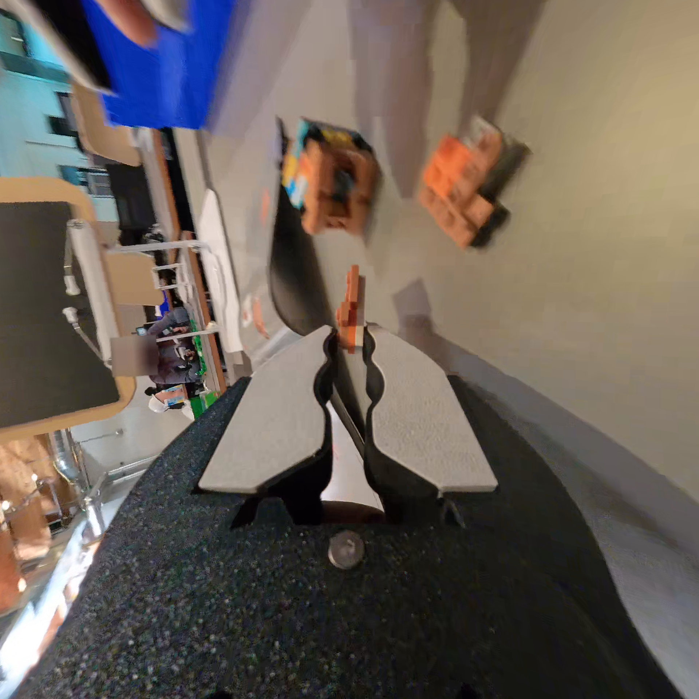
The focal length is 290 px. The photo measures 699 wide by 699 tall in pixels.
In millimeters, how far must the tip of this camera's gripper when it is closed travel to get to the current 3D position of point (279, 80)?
197

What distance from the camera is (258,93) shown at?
0.236 m

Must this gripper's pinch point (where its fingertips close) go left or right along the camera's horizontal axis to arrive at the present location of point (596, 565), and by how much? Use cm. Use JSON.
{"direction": "right", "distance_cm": 4.4}

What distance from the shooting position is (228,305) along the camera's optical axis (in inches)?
17.78

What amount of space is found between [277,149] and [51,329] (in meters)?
0.417

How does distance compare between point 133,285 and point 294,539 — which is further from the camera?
point 133,285

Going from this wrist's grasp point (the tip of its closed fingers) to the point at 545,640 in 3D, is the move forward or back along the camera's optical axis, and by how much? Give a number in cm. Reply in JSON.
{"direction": "back", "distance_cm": 10.4}

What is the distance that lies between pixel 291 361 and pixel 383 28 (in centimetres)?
15.0

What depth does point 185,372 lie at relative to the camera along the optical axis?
2.118 m

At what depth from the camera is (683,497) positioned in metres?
0.078

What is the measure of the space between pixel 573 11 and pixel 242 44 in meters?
0.275

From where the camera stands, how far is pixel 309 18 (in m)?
0.166

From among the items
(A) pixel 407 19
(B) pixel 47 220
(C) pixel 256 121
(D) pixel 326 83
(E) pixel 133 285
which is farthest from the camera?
(E) pixel 133 285

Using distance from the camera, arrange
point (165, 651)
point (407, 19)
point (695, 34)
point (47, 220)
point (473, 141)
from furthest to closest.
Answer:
1. point (47, 220)
2. point (407, 19)
3. point (473, 141)
4. point (695, 34)
5. point (165, 651)

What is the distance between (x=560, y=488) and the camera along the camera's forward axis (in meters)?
0.063

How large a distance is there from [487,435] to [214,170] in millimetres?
448

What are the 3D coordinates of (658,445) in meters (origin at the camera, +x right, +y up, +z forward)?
(0.084, -0.026, 0.080)

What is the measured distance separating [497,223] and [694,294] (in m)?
0.055

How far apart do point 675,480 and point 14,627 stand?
501.6 cm

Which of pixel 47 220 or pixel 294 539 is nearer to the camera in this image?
pixel 294 539

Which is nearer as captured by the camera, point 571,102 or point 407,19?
point 571,102

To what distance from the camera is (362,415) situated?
201 millimetres

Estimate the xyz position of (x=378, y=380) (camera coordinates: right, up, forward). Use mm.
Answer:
(9, -10, 97)

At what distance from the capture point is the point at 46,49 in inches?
168.97

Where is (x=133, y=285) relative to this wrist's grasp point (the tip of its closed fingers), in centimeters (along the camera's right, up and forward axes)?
(-115.5, 33.3, 142.1)

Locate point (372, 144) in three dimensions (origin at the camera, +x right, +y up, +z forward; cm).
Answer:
(1.1, 10.2, 14.5)

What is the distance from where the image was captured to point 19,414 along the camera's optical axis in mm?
389
